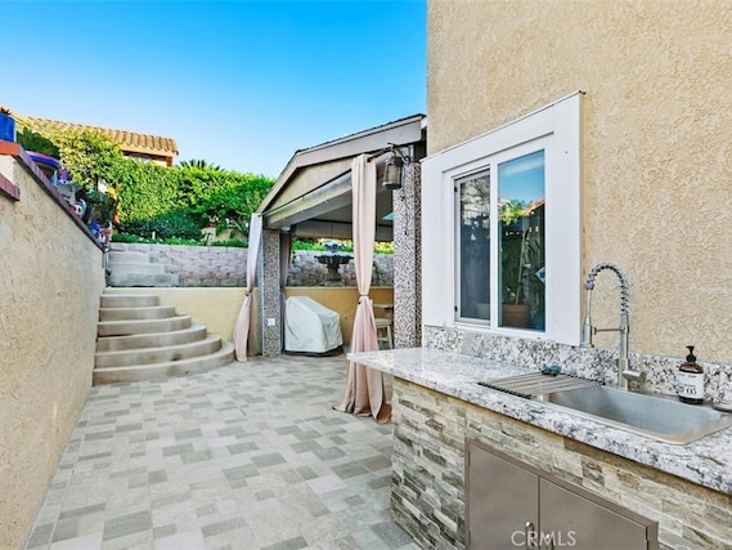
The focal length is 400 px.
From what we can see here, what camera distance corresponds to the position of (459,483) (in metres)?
2.03

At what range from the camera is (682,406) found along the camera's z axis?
1634 mm

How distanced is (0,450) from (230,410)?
10.1ft

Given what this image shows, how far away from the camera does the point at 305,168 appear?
273 inches

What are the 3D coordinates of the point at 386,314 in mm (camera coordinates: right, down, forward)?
(527, 989, 9783)

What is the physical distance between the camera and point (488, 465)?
1818 mm

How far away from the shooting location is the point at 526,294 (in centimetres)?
261

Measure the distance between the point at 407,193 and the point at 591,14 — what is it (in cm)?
234

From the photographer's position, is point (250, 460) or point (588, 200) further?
point (250, 460)

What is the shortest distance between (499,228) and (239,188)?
12083 millimetres

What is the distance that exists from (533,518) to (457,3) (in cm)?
352

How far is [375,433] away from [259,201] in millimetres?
10607

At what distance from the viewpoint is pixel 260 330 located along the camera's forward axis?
9.16 metres

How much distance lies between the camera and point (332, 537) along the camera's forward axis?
2.44m

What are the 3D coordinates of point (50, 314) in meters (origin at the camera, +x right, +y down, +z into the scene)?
(-2.71, 0.34, 3.52)

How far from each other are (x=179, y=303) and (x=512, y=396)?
28.1 feet

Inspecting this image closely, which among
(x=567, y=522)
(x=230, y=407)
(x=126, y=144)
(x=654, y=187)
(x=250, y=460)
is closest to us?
(x=567, y=522)

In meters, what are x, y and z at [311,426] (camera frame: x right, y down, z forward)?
(-0.59, 1.69, 4.43)

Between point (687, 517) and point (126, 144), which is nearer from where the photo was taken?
point (687, 517)

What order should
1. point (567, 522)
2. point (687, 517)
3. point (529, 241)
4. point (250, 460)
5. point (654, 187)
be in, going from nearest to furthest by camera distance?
point (687, 517) → point (567, 522) → point (654, 187) → point (529, 241) → point (250, 460)

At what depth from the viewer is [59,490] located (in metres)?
3.14

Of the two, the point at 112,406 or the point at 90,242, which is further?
the point at 90,242

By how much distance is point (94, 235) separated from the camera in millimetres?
7145
